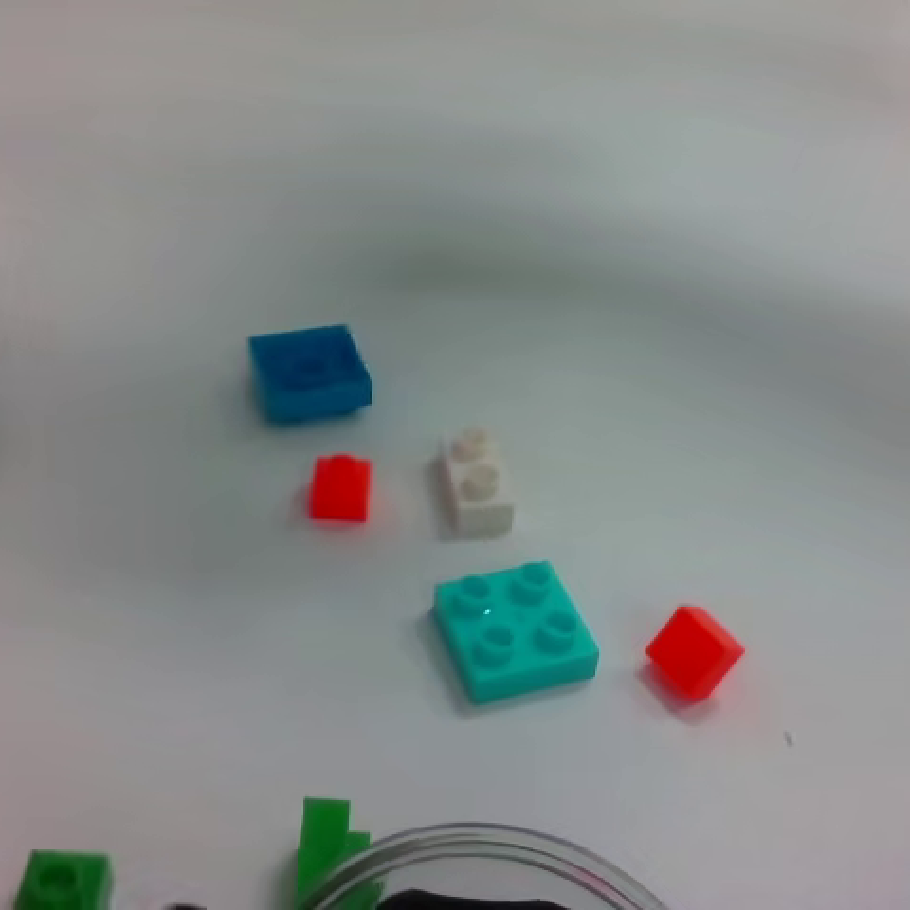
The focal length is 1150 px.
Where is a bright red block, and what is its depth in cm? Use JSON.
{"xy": [694, 653], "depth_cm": 27.2}
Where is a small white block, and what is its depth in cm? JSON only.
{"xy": [480, 488], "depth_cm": 31.0}
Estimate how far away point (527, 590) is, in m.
0.282
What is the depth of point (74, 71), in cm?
53.1
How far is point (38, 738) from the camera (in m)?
0.261
